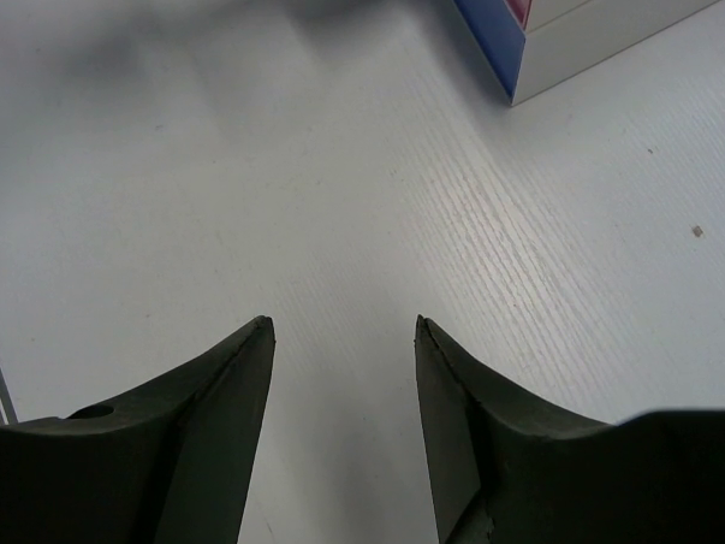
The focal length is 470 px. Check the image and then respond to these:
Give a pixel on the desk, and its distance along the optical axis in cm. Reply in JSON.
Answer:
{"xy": [339, 161], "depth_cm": 32.8}

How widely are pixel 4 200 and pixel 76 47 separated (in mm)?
140

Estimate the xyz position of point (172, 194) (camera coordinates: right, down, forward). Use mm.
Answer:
(-142, -58, 352)

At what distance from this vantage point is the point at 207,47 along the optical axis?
36.2cm

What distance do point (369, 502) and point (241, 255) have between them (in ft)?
0.61

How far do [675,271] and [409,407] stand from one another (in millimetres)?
179

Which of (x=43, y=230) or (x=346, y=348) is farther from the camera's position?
(x=43, y=230)

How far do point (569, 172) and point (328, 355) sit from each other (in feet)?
0.64

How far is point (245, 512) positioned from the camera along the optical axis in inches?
12.27

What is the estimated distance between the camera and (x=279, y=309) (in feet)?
1.06

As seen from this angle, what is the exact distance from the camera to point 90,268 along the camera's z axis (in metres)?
0.36

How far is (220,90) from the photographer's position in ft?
1.16

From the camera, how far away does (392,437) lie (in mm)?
298

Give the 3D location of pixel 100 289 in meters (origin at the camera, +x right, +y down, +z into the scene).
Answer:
(-0.199, 0.013, 0.355)

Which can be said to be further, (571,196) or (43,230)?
(43,230)

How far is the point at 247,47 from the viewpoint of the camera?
354 millimetres

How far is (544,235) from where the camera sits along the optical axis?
0.29 meters

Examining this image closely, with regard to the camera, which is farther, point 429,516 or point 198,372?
point 429,516
